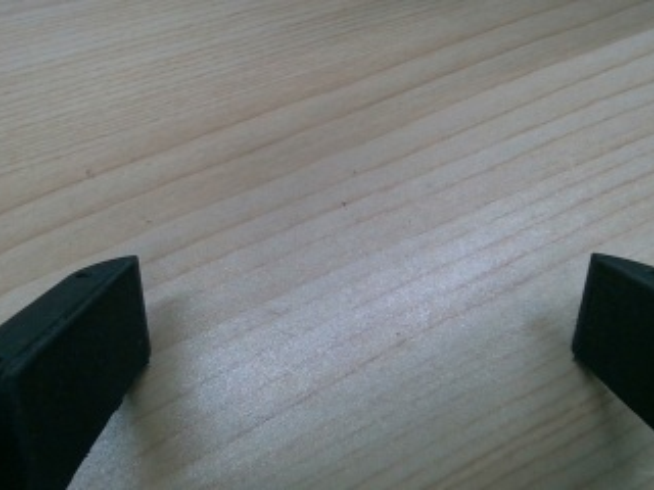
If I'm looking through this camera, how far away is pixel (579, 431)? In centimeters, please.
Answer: approx. 11.8 cm
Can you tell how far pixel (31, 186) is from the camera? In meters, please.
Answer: approx. 0.141 m
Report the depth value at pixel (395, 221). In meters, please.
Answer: approx. 0.142 m
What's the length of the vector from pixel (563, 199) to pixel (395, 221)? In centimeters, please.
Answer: approx. 5.7 cm
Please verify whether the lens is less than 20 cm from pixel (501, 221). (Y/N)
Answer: Y
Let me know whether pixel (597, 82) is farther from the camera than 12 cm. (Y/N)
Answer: Y
